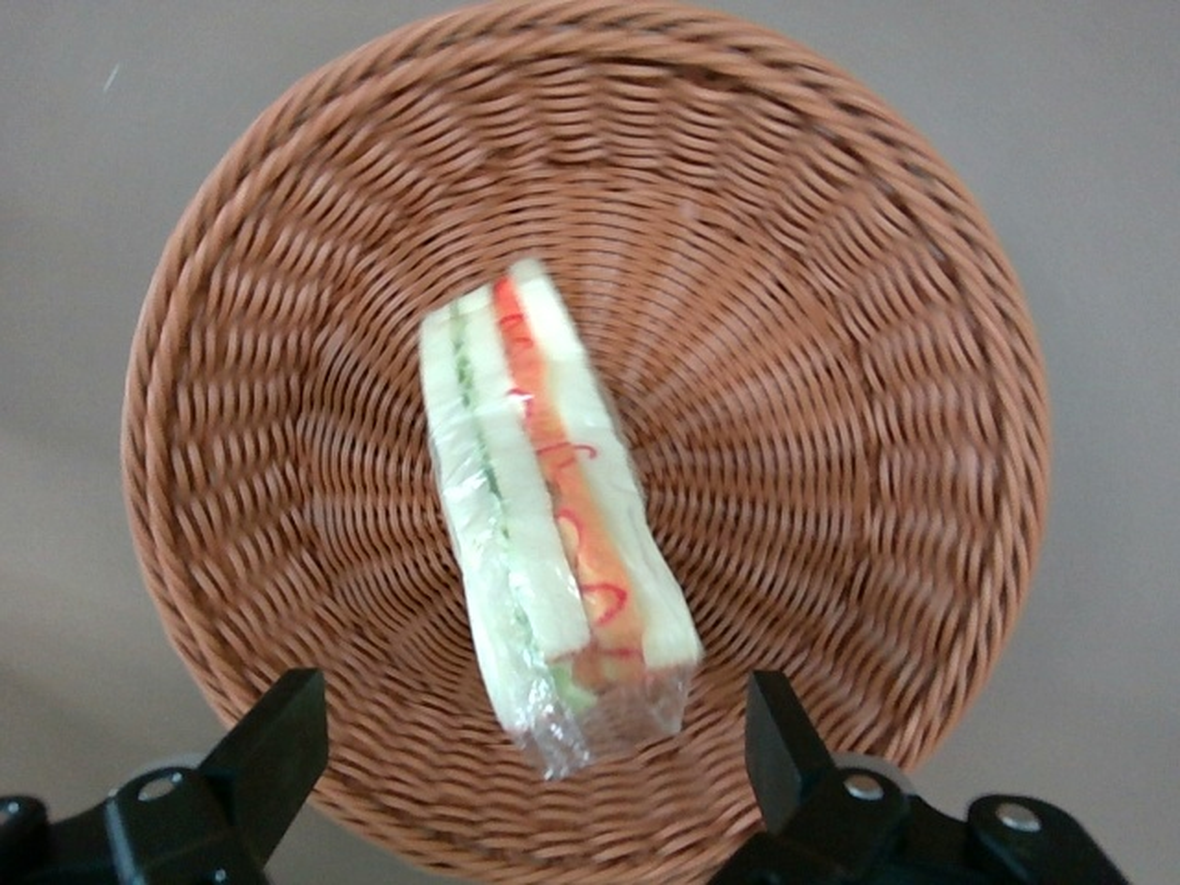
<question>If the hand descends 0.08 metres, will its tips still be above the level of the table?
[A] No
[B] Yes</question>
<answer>B</answer>
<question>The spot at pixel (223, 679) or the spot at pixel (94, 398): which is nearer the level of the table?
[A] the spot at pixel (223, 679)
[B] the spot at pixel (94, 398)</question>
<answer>B</answer>
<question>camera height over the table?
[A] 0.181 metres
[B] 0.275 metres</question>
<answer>B</answer>
